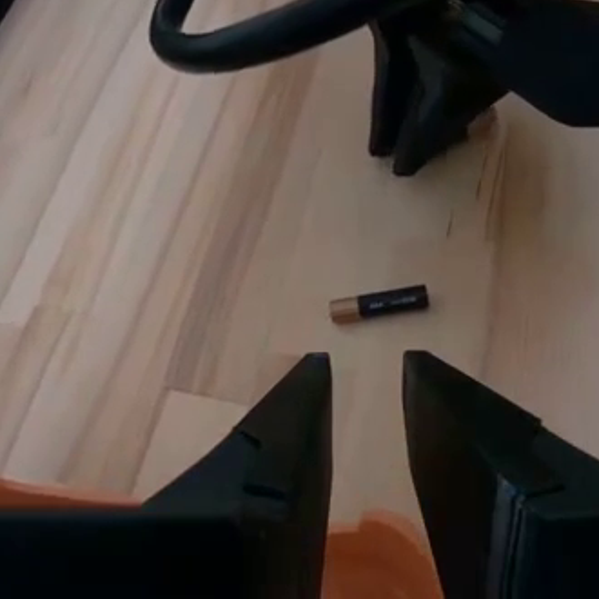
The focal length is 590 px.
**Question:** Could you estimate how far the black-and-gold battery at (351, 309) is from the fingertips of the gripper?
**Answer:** 14.8 cm

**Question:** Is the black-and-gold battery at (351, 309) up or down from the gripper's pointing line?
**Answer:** down

